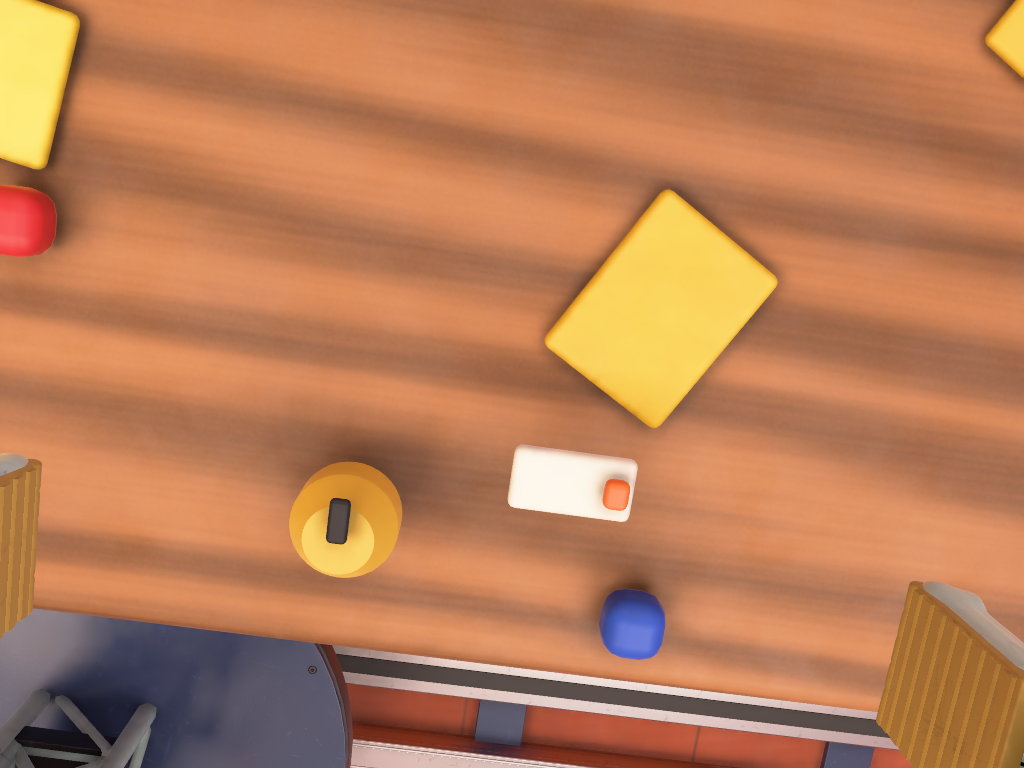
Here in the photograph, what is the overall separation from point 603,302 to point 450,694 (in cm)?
88.5

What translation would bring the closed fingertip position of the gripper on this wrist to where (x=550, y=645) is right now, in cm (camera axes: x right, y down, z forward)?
(2.6, 7.9, 25.5)

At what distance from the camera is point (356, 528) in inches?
14.84

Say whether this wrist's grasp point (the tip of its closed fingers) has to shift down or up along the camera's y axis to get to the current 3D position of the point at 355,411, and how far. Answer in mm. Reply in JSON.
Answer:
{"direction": "up", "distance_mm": 31}

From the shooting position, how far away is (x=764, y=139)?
1.355 feet

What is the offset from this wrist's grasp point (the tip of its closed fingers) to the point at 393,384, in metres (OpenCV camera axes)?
(-0.045, -0.043, 0.229)

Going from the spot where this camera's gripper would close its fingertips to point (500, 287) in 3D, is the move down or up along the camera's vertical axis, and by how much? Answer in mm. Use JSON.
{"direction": "up", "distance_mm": 85}

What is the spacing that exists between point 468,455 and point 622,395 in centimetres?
7.4

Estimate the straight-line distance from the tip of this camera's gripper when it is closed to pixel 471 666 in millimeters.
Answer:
1030

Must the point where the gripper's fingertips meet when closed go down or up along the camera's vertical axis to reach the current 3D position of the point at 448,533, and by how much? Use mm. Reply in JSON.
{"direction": "down", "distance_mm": 25}

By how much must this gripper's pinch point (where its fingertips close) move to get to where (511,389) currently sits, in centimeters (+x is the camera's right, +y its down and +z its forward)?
(0.7, -4.1, 23.1)

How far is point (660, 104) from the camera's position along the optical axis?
0.41 m

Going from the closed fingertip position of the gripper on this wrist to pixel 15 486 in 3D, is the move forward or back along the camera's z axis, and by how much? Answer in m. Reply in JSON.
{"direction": "back", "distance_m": 0.019}

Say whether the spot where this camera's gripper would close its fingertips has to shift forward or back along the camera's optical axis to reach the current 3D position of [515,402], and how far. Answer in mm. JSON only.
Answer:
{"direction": "forward", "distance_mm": 232}

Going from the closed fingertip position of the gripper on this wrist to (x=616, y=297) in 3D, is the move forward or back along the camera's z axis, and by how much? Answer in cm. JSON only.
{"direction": "forward", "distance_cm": 21.6}

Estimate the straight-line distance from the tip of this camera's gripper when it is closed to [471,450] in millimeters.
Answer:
236

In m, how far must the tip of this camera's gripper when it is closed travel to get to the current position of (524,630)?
0.26

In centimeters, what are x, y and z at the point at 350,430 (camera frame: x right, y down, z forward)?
(-7.2, 2.1, 43.3)

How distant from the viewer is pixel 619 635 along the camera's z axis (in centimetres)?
42.6

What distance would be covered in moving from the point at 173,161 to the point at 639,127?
19.6 cm
